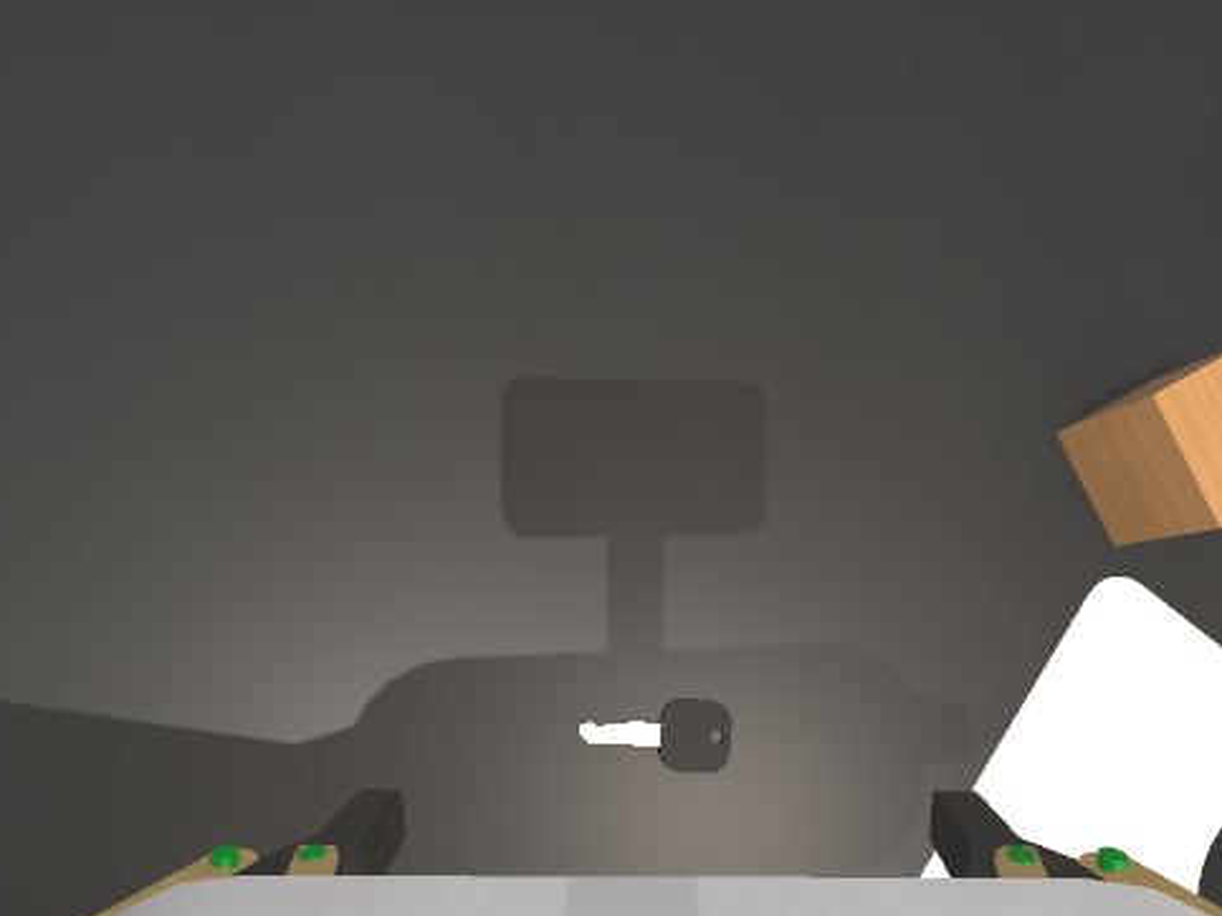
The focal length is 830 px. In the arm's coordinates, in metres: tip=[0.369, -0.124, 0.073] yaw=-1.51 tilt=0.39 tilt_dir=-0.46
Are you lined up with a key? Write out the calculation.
Key: at (676, 735)
Going straight down, the gripper lands at: (620, 766)
Error right in the picture ~ 0.016 m
Error up in the picture ~ 0.009 m
Picture right, in the arm's axes = (cos(yaw), sin(yaw)) = (cos(-1.51), sin(-1.51)) = (0.061, -0.998)
Picture up, in the arm's axes = (-sin(yaw), cos(yaw)) = (0.998, 0.061)
Move = error right * picture right + error up * picture up = 0.016 * (0.061, -0.998) + 0.009 * (0.998, 0.061) = (0.010, -0.015) m
New position = tip + move = (0.369, -0.124) + (0.010, -0.015) = (0.379, -0.139) m
Length of the move = sqrt(0.010**2 + (-0.015)**2) = 0.018 m
Lined up (within 0.02 m)? 0.018 < 0.02, so yes
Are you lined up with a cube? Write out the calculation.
Cube: at (1192, 446)
Going straight down, the gripper lands at: (620, 766)
Error right in the picture ~ 0.153 m
Error up in the picture ~ 0.088 m
Picture right, in the arm's axes = (cos(yaw), sin(yaw)) = (cos(-1.51), sin(-1.51)) = (0.061, -0.998)
Picture up, in the arm's axes = (-sin(yaw), cos(yaw)) = (0.998, 0.061)
Move = error right * picture right + error up * picture up = 0.153 * (0.061, -0.998) + 0.088 * (0.998, 0.061) = (0.097, -0.147) m
New position = tip + move = (0.369, -0.124) + (0.097, -0.147) = (0.466, -0.271) m
Length of the move = sqrt(0.097**2 + (-0.147)**2) = 0.176 m
Lined up (within 0.02 m)? 0.176 >= 0.02, so no
